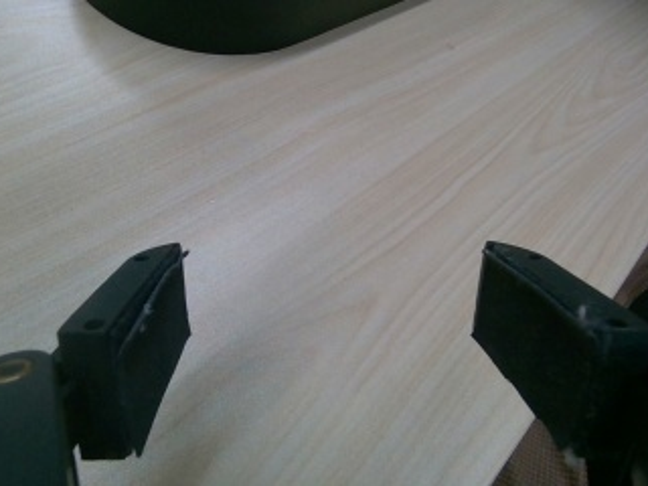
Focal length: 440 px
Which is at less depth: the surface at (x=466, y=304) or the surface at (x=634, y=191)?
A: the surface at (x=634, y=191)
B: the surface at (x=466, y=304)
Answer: B
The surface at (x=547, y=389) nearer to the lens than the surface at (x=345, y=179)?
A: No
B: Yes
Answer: B
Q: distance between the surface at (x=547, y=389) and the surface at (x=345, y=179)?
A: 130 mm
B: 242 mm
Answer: A
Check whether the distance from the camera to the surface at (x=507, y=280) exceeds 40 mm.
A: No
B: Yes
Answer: B
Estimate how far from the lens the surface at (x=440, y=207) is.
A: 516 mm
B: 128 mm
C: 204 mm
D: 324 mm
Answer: C
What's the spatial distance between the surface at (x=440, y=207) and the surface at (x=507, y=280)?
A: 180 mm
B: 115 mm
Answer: B
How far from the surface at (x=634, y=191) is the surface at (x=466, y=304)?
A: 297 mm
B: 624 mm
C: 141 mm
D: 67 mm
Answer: C
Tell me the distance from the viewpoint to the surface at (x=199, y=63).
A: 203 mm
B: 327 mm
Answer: A
